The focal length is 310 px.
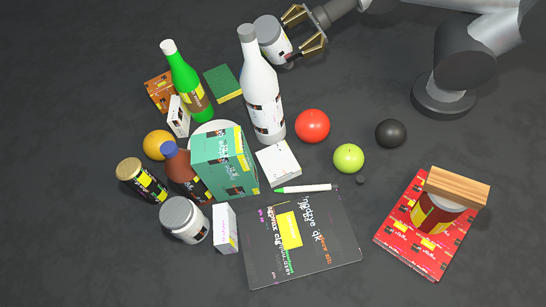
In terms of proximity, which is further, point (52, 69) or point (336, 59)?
point (52, 69)

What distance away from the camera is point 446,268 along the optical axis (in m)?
0.556

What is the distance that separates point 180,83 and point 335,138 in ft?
1.255

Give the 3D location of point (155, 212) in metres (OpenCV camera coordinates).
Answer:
(-0.268, 0.133, 0.696)

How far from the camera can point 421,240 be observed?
563mm

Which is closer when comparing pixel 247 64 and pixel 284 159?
pixel 247 64

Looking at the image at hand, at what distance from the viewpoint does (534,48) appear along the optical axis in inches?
31.22

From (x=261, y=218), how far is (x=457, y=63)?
0.490m

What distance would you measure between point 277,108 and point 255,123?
0.067 m

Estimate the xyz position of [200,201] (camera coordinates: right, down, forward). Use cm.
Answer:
(-15.9, 10.6, 67.1)

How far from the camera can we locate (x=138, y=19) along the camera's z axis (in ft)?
3.654

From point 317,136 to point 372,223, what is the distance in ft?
0.710

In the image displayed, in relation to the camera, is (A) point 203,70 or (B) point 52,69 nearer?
(A) point 203,70

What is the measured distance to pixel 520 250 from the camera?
55.5 cm

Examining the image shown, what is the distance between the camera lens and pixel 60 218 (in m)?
0.721

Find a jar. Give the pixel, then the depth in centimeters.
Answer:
(184, 220), 56.0 centimeters

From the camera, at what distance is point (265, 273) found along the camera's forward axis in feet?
1.891

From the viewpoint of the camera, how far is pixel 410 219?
23.08 inches

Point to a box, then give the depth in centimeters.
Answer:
[225, 163], 55.7 centimeters

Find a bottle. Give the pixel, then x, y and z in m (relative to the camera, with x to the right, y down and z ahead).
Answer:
(260,89), at (-0.024, -0.122, 0.588)
